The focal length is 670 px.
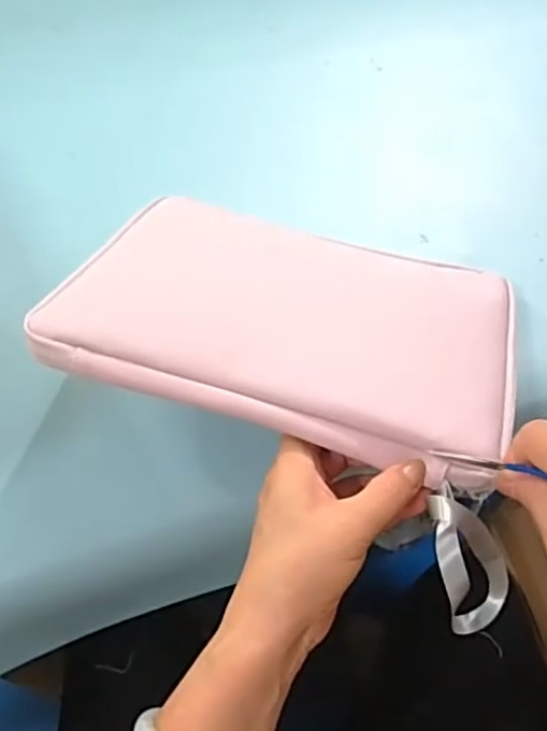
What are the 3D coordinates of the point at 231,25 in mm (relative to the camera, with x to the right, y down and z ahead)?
(-43, -352, 695)

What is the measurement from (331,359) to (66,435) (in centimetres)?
19.1

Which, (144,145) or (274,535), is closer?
(274,535)

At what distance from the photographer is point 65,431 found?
448 millimetres

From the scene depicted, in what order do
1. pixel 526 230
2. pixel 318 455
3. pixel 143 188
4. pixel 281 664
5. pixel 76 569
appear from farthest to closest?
pixel 143 188
pixel 526 230
pixel 76 569
pixel 318 455
pixel 281 664

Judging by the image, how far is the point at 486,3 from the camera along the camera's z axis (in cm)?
71.7

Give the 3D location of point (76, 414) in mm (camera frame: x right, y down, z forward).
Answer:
(-132, 33, 455)

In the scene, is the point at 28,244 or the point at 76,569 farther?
the point at 28,244

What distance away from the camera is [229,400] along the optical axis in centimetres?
36.3

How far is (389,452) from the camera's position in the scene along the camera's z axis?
0.357 m

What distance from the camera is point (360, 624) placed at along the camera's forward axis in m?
0.616

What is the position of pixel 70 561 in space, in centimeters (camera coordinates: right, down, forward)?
(-12.7, 12.3, 42.1)

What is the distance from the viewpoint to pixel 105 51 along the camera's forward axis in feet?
2.183

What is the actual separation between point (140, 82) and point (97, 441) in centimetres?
38.2

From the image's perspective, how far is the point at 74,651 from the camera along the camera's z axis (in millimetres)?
597

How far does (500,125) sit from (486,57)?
0.312 ft

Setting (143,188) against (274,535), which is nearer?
(274,535)

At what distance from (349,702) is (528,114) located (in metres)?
0.566

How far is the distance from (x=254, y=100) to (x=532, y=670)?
575mm

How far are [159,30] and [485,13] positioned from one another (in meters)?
0.344

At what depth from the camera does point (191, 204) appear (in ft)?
1.684

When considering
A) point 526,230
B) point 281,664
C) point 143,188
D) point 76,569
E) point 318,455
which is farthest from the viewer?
point 143,188

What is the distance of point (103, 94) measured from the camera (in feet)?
2.092
